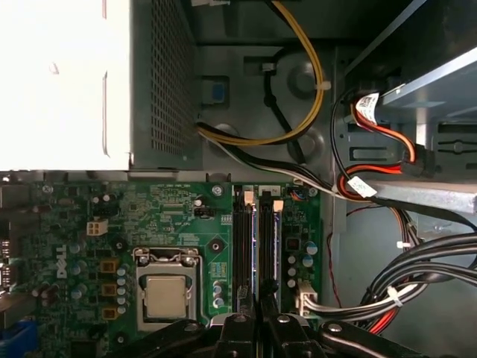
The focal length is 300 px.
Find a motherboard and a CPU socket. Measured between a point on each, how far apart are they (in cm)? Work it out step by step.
Motherboard: at (116, 260), depth ≈ 22.5 cm
CPU socket: at (168, 291), depth ≈ 22.3 cm
Gap in the image plane ≈ 4.6 cm
Depth gap = 22.5 - 22.3 = 0.2 cm
Distance = √(gap in the image plane² + depth gap²) = √(4.6² + 0.2²) = 4.6 cm
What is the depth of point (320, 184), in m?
0.216
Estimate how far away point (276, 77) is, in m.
0.233
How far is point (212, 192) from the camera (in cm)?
22.6
